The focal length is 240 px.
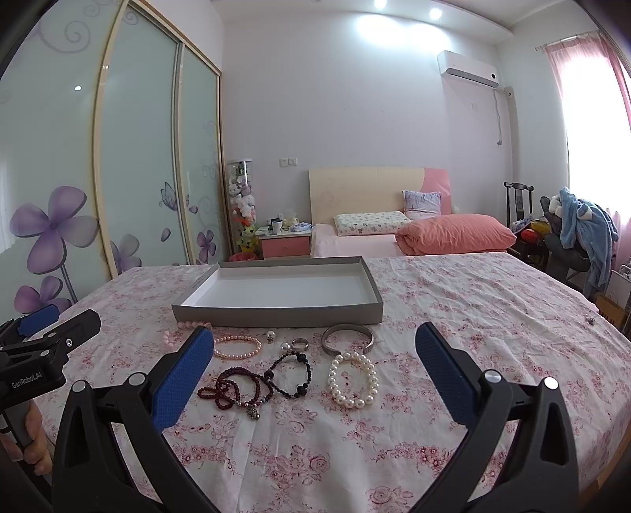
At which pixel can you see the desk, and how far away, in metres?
[454, 300], 0.366 metres

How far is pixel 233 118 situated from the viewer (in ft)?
6.996

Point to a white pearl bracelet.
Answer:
(354,379)

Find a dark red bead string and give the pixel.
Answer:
[233, 389]

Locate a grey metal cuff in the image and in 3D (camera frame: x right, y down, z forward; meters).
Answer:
(347, 337), at (0.043, 0.108, 0.308)

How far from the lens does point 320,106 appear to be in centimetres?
211.2

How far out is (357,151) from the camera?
2.251 meters

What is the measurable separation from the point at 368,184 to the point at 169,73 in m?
2.035

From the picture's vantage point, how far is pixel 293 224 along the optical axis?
2.287 meters

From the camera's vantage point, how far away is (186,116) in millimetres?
1480

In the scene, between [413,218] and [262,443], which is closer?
[262,443]

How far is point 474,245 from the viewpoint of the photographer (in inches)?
45.67

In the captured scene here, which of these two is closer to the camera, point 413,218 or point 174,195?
point 174,195

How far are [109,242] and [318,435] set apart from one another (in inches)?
45.35

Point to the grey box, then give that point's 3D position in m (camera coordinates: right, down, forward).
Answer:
[276,314], at (-0.053, 0.080, 0.327)

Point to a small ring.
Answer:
(300,343)

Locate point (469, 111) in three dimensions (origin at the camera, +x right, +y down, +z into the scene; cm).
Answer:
(181.2, -169.2, 205.0)

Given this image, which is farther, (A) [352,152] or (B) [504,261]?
(A) [352,152]

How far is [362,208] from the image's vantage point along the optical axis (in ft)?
7.642

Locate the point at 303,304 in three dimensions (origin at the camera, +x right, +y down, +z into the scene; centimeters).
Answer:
(-1.9, 8.0, 39.9)

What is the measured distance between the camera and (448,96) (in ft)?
6.605

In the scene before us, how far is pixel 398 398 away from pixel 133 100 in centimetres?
165.7

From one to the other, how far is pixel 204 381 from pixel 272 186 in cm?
230.5
